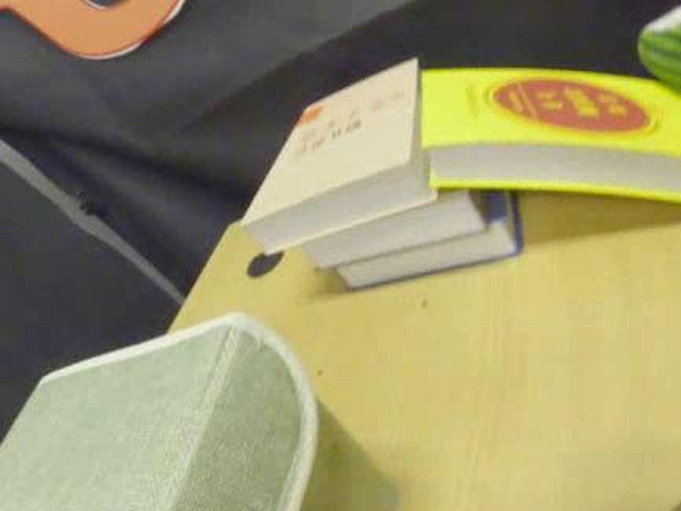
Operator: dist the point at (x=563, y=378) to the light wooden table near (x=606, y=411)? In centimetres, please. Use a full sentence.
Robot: As the crow flies, the point at (x=563, y=378) to the light wooden table near (x=606, y=411) is 4.4 centimetres.
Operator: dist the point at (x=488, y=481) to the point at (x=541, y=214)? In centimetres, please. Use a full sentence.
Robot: As the crow flies, the point at (x=488, y=481) to the point at (x=541, y=214) is 29.5 centimetres.
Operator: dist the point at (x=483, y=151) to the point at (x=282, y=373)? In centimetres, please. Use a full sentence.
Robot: As the crow flies, the point at (x=483, y=151) to the point at (x=282, y=373) is 27.4 centimetres.
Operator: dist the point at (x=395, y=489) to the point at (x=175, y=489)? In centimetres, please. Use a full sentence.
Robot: As the crow flies, the point at (x=395, y=489) to the point at (x=175, y=489) is 18.7 centimetres.
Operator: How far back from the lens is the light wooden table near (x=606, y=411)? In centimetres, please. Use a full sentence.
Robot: Along the camera's viewing axis, the light wooden table near (x=606, y=411) is 28.5 centimetres out.
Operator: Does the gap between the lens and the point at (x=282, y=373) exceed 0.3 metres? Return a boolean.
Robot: false
